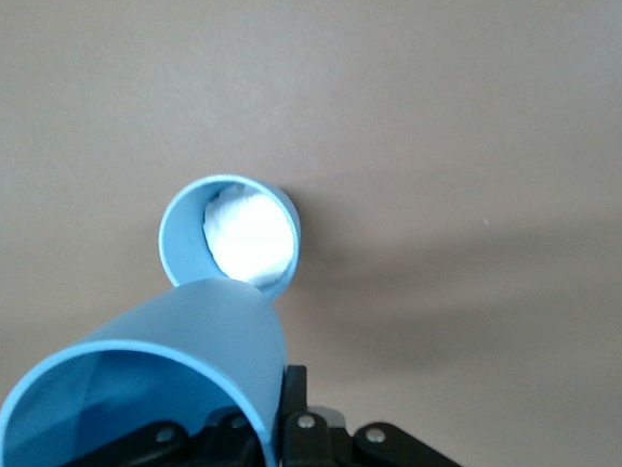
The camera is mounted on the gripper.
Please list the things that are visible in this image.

Two cups, a gripper and a plain surface

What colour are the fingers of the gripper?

The fingers of the gripper are black.

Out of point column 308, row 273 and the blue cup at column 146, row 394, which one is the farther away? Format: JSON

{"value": "point column 308, row 273"}

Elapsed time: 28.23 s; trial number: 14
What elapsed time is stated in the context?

28.23 s

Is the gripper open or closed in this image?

The gripper appears to be closed on the wall of the object it is holding.

